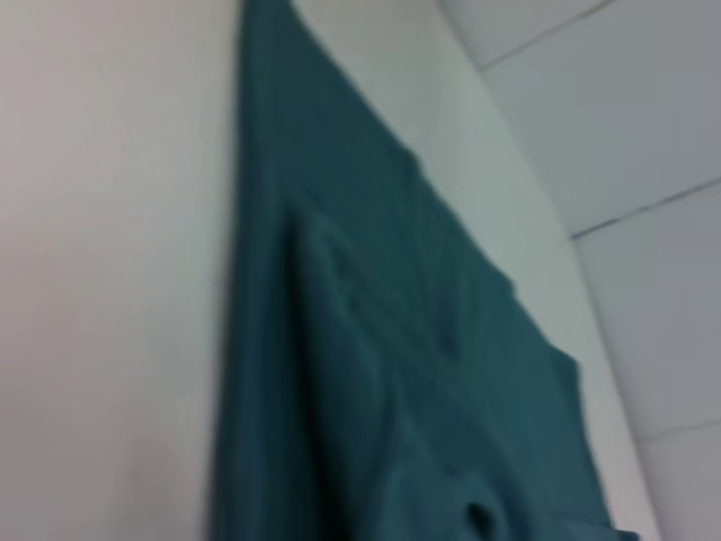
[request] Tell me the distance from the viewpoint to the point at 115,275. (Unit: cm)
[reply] 20.6 cm.
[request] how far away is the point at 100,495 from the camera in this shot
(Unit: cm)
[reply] 17.3 cm.
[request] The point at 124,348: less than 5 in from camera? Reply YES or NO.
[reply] NO.
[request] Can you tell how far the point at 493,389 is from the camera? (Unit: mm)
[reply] 480 mm.
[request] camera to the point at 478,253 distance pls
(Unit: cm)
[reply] 57.0 cm.
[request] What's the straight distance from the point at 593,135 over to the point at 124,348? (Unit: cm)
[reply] 98.7 cm.
